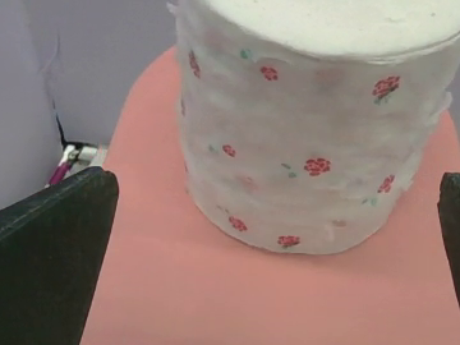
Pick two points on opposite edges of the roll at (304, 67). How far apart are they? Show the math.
Physical size ≈ 9.2 cm
Edge pixels: (178, 55), (450, 82)
Size in pixels = sqrt((450 - 178)^2 + (82 - 55)^2) = 273 px
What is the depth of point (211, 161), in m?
0.21
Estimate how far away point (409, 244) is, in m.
0.25
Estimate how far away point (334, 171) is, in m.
0.20
